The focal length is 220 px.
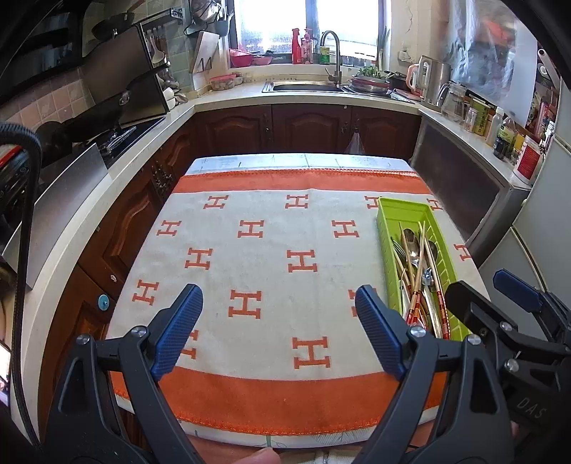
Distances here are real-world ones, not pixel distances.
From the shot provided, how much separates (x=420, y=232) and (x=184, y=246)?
44.4 centimetres

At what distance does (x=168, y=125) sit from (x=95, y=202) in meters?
0.425

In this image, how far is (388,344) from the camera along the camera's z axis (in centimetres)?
7.1

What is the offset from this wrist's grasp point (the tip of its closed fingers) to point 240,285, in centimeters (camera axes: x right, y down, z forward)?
(-6.0, 5.9, 19.0)

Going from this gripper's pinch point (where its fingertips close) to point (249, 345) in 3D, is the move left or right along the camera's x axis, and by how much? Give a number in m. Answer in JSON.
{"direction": "left", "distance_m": 0.040}

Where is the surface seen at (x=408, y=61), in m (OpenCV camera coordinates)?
(0.886, -1.112, 0.997)

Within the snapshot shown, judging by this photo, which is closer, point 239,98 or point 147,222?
point 147,222

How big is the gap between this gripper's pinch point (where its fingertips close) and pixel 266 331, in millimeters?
176

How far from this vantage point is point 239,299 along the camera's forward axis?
304mm

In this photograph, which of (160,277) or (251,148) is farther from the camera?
(251,148)

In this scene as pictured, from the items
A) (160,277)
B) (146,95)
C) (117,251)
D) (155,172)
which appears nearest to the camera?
(160,277)

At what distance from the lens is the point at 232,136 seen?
0.953 metres

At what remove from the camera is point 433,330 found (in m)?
0.231

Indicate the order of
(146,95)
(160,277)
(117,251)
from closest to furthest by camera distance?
(160,277) → (117,251) → (146,95)

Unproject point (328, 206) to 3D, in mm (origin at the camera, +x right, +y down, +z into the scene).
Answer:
(101, -35, 444)

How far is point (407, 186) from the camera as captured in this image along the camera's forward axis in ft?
1.637

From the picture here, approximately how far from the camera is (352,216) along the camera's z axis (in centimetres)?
42.2

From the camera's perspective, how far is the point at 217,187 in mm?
507

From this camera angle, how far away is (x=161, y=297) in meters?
0.301

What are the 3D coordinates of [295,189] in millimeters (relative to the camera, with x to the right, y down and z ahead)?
(36, -78, 490)

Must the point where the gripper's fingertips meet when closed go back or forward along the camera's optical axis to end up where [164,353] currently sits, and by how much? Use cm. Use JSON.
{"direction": "back", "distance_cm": 6.4}

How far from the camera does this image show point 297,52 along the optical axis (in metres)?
1.108

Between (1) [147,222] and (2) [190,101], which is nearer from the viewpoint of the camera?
(1) [147,222]

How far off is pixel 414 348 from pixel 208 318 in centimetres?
28.1

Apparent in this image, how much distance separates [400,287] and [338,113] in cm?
84.9

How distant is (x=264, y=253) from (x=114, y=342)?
30.6 cm

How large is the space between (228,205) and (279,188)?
12.2 centimetres
